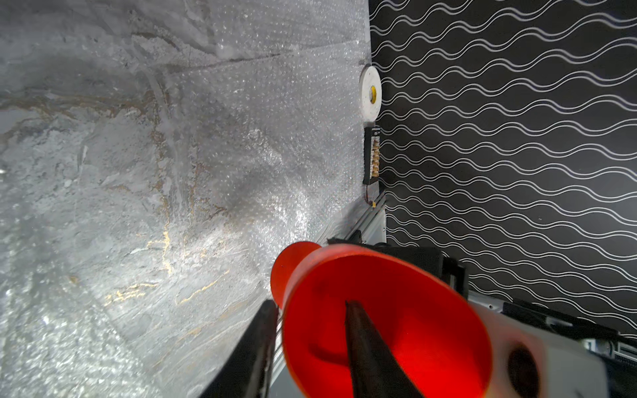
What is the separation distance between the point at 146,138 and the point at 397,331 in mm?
253

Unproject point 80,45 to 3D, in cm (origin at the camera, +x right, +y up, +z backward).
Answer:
(-18.1, 10.5, -17.1)

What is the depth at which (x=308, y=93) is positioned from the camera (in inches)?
14.81

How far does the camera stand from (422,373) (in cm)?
11.7

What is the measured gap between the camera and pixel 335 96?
438mm

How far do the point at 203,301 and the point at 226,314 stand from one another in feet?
0.145

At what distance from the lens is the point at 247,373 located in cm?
6.0

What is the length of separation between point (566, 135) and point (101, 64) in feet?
2.401

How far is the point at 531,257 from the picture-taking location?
22.16 inches

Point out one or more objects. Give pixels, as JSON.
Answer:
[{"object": "bowl", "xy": [396, 310]}]

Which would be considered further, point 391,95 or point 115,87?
point 391,95

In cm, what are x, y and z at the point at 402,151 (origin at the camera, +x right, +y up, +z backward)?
(26.1, 11.1, -66.1)

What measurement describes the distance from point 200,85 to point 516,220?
72.2 cm

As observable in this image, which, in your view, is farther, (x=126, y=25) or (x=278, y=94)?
(x=278, y=94)

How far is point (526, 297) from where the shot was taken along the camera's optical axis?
1.991ft

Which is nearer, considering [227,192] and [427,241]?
[227,192]

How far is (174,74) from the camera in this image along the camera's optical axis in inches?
8.73

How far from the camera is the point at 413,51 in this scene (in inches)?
21.68
